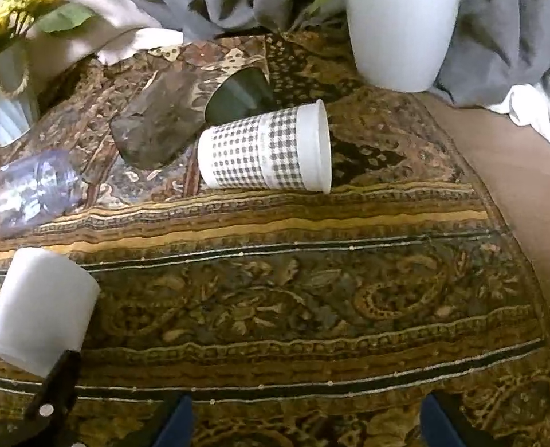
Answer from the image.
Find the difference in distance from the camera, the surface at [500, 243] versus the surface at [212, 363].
43 mm
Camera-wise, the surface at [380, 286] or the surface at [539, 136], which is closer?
the surface at [380, 286]
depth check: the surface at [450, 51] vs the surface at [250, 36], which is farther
the surface at [250, 36]
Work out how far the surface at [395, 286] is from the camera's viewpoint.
217 mm
